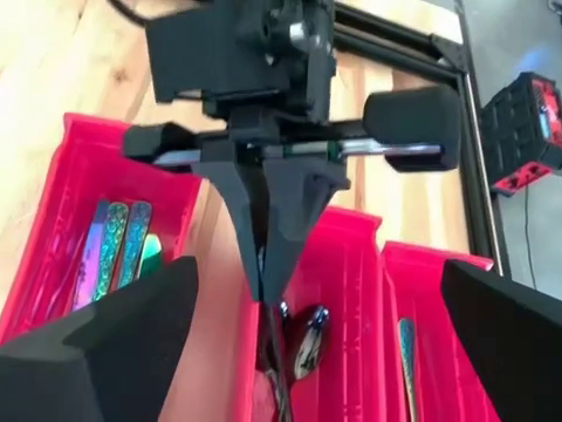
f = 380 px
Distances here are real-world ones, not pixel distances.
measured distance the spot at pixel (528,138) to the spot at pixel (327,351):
69.4 in
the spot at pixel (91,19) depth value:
17.1 in
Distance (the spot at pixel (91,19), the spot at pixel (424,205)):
17.5 in
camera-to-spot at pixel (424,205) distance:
18.2 in
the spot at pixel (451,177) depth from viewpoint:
19.5 in
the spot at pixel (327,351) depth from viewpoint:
13.0 in
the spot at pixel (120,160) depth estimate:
12.1 in
